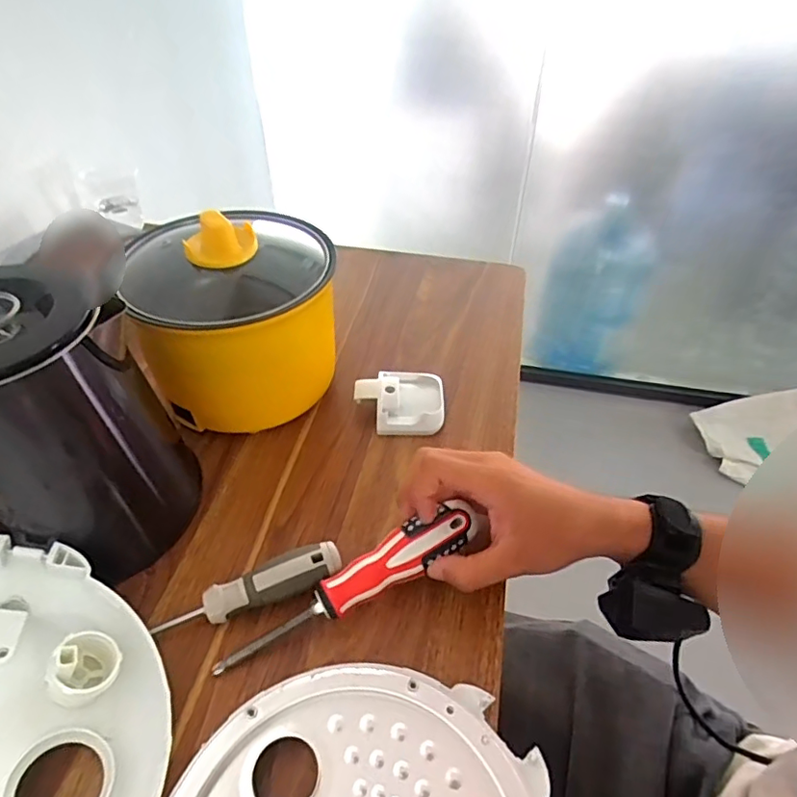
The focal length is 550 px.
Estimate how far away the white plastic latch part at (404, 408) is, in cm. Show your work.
Edge pixels: (353, 399), (444, 399)
Actual span ≈ 8.1 cm
Span in the image = 444 − 353 = 91 px
Distance = focal length × actual span / span in the image = 550 × 8.1 / 91 = 49.0 cm
